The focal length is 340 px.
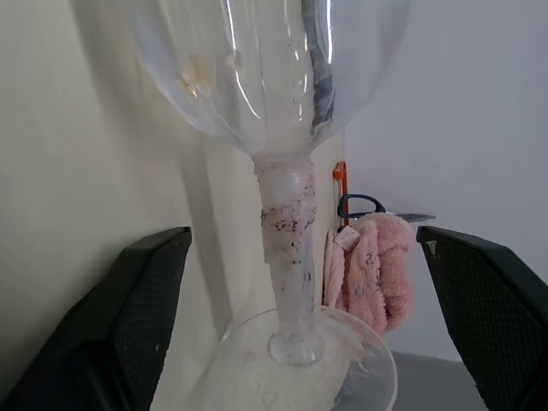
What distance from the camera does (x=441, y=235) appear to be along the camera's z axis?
0.09m

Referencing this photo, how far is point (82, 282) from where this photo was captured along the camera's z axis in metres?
0.07

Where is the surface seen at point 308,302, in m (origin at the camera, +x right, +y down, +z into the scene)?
(0.013, 0.031, 0.109)

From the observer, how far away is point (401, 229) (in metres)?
0.39

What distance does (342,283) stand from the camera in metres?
0.36

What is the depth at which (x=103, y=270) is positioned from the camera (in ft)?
0.26

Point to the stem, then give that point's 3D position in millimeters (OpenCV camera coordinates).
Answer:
[286,232], at (5, 7, 96)

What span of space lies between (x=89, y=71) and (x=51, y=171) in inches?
1.00

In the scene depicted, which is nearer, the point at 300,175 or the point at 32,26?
the point at 32,26

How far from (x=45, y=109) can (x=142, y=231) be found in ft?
0.12

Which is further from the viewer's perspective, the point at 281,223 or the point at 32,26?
the point at 281,223

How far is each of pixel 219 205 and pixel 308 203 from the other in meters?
0.05

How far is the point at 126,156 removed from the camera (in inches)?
3.44

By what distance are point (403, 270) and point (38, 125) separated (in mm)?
352

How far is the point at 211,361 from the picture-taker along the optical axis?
0.437 feet

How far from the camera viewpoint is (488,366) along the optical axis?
0.07m

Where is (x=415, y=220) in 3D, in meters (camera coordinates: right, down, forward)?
(0.238, 0.021, 0.543)

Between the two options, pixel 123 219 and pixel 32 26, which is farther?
pixel 123 219
